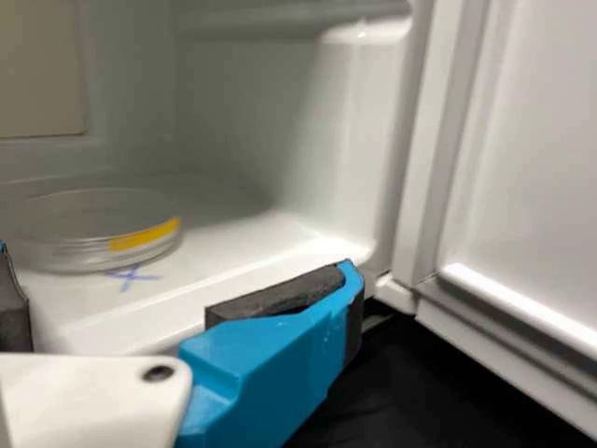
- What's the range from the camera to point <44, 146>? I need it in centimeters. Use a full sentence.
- In this image, the depth of point <44, 146> is roughly 39.5 cm.
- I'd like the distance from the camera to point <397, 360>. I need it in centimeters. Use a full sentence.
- Relative to the camera, point <397, 360> sits at a depth of 28.3 cm.
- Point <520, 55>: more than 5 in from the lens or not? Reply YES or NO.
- YES
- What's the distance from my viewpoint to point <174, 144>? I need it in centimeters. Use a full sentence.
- The camera is separated from point <174, 144> by 47.2 cm.
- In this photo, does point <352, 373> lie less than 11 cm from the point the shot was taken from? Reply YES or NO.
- NO
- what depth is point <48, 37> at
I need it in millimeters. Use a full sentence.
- Measured from the camera, point <48, 37> is 373 mm away.
